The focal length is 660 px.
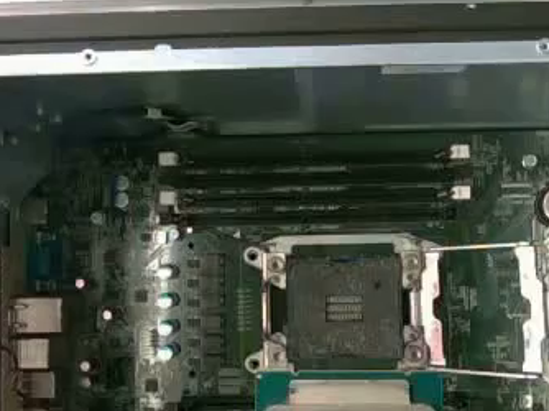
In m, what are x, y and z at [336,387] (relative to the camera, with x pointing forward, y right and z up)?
(0.164, 0.016, -0.046)

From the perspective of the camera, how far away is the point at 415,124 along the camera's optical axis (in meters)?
0.334

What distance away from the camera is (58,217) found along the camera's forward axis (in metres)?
0.350

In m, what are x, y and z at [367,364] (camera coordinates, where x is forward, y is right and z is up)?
(0.330, 0.047, -0.081)

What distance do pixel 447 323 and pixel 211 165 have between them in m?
0.148

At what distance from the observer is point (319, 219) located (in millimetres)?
340

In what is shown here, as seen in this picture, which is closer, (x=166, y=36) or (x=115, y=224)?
(x=166, y=36)

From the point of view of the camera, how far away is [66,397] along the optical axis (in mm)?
339

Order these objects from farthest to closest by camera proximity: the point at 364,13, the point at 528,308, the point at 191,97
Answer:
1. the point at 528,308
2. the point at 191,97
3. the point at 364,13

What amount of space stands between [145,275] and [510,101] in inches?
7.88

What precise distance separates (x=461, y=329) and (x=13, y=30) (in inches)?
9.73

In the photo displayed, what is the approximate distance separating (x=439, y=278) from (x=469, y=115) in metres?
0.085

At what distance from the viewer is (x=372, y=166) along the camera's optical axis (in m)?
0.340

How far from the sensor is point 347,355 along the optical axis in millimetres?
332

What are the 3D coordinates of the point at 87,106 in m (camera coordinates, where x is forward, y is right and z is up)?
(0.289, -0.081, 0.043)

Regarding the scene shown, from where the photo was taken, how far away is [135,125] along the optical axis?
0.327 metres

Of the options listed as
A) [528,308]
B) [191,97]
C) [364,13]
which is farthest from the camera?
[528,308]

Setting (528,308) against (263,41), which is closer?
(263,41)

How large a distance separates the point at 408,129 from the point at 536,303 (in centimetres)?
11.2

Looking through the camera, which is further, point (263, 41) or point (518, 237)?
point (518, 237)

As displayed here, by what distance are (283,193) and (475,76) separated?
129 millimetres

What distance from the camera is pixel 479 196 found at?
1.103ft

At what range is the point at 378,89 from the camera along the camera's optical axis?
0.266 meters
